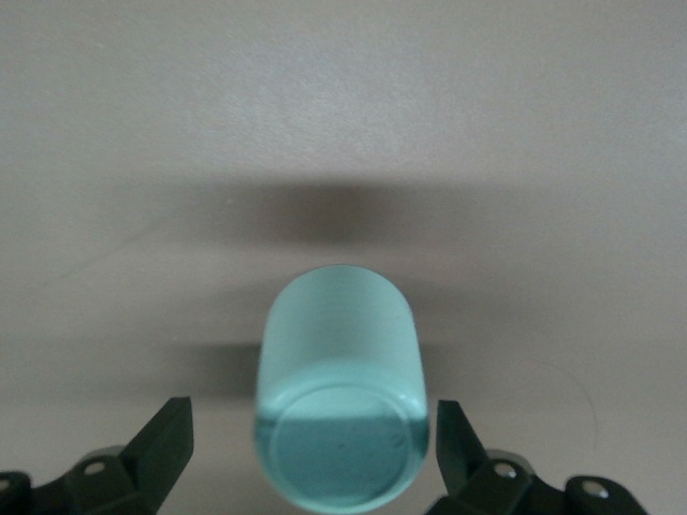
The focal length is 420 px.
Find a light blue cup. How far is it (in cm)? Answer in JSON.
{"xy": [341, 424], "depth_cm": 12.3}
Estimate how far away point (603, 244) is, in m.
0.201
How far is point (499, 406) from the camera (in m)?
0.220
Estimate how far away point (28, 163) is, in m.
0.184
